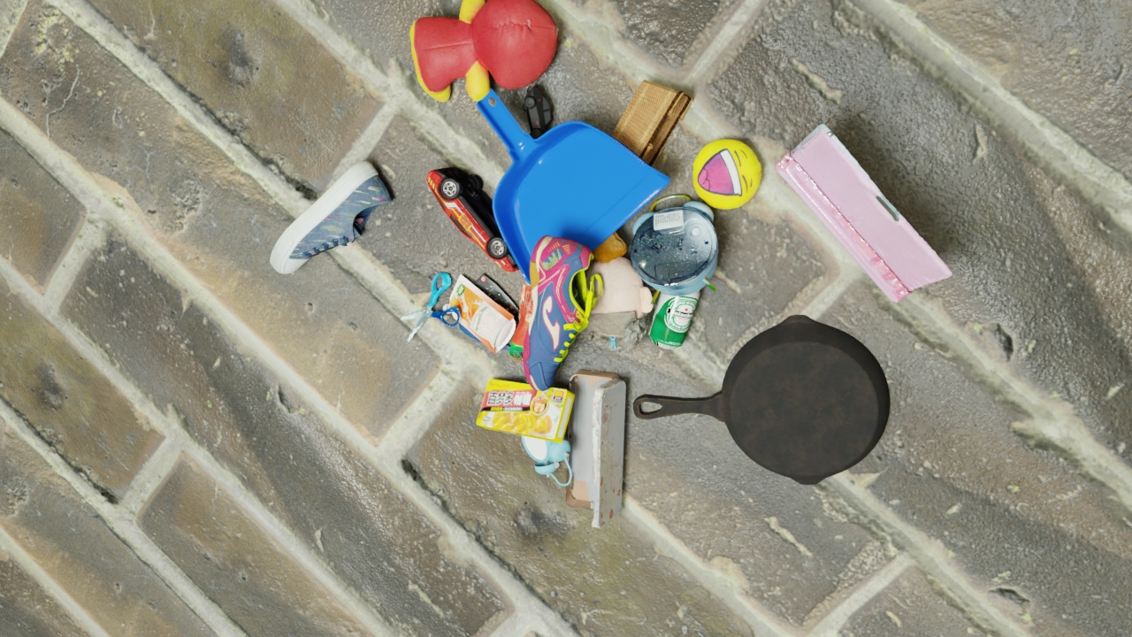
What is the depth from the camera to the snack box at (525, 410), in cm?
121.2
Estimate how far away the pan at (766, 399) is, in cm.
114.4
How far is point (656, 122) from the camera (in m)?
1.07
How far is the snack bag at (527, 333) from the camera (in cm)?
120.9
